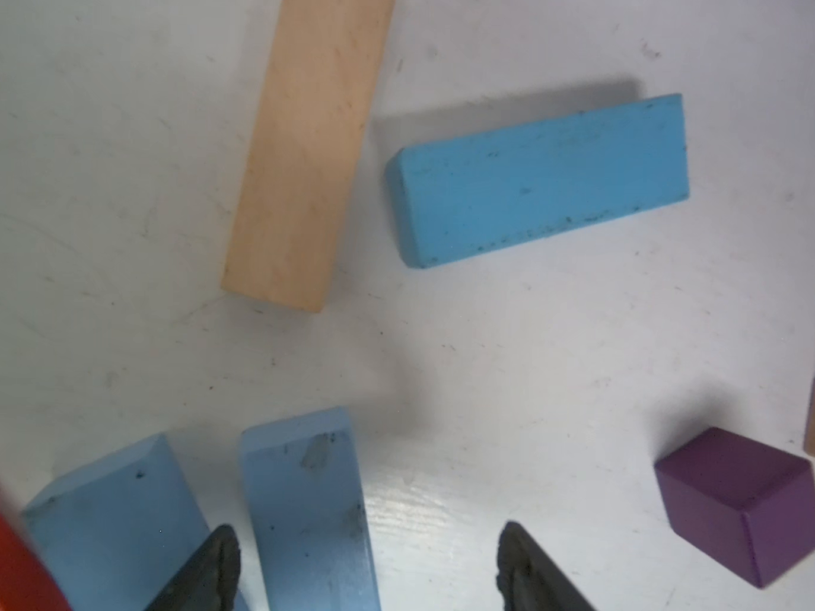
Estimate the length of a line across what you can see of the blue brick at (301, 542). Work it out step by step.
True size ≈ 2.9 cm
Edge pixels: (258, 551), (368, 530)
Size in pixels = √((368 - 258)² + (551 - 530)²) = 112 px
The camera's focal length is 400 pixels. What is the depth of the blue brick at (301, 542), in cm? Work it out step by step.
Depth = focal length × true size / size in pixels = 400 × 2.9 / 112 = 10.4 cm
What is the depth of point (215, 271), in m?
0.10
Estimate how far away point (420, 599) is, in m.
0.13
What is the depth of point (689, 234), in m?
0.13
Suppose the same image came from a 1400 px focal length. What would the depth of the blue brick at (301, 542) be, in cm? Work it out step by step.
Depth = focal length × true size / size in pixels = 1400 × 2.9 / 112 = 36.2 cm
